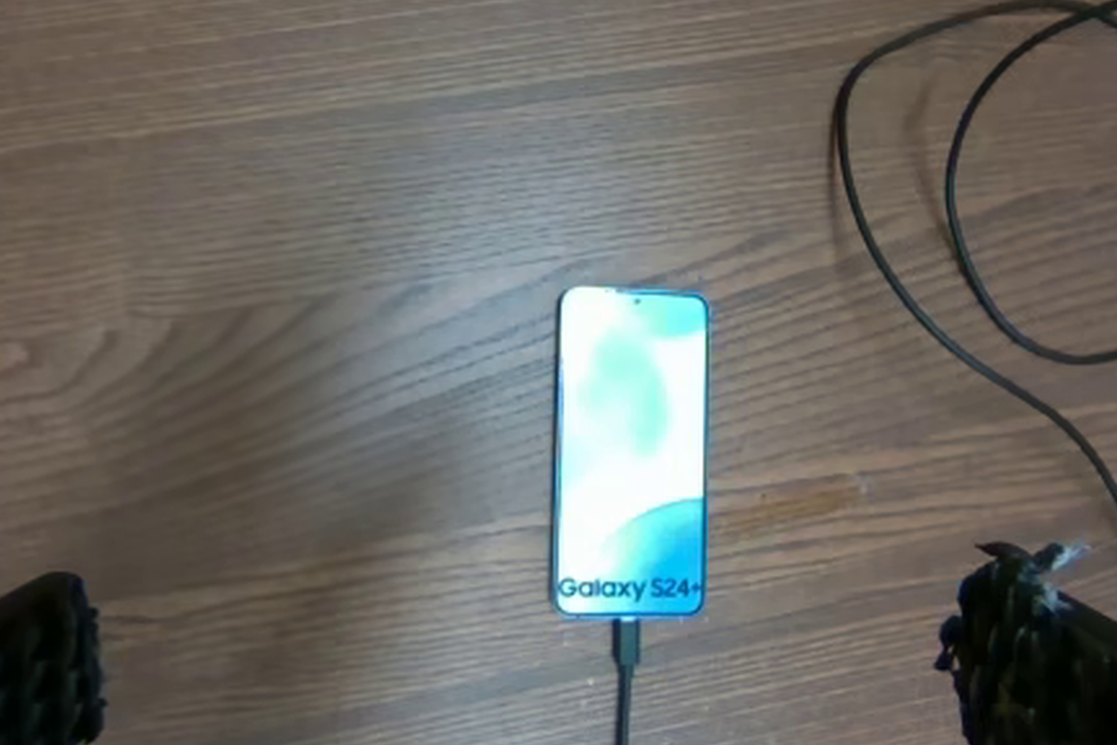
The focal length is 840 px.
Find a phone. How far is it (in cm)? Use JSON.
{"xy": [632, 448], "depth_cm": 41.2}
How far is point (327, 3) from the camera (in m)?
0.418
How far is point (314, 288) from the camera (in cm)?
40.5
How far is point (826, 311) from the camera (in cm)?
44.0
